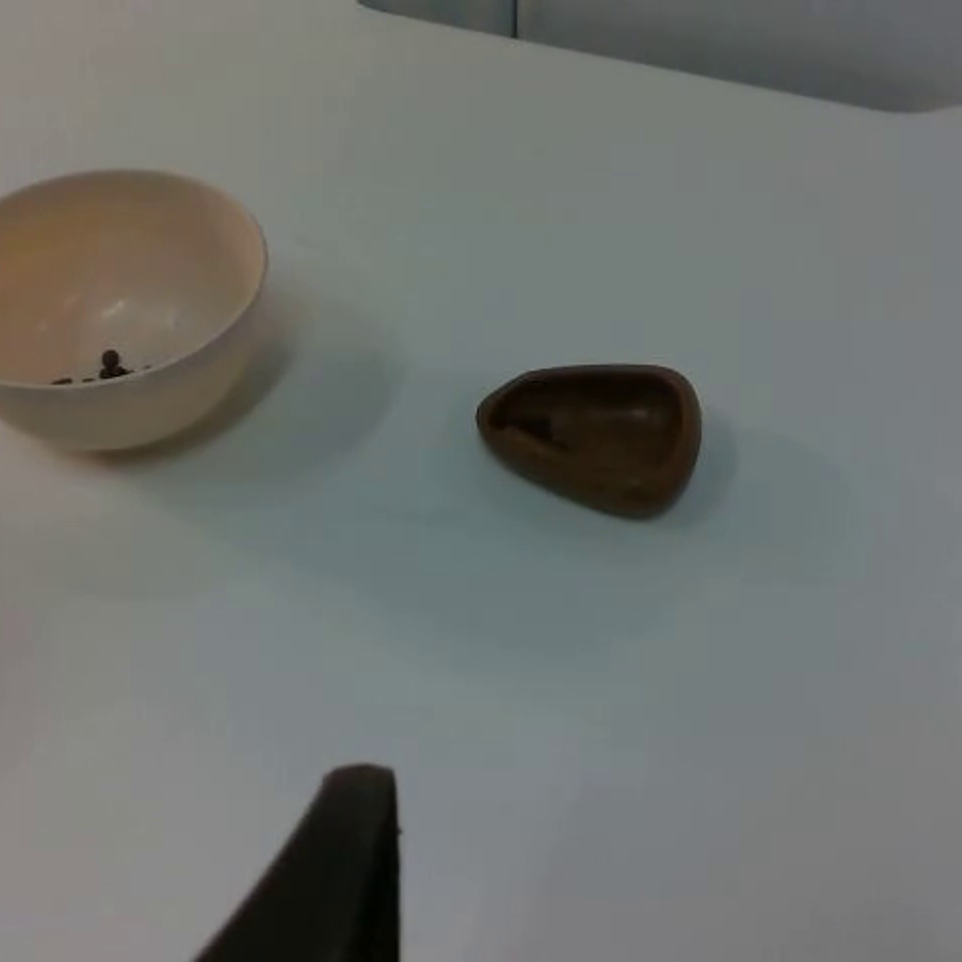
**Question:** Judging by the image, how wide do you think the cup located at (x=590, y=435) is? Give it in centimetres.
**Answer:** The cup located at (x=590, y=435): about 8.9 centimetres.

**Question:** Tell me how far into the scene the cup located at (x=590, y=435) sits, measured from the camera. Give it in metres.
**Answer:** 0.523 metres.

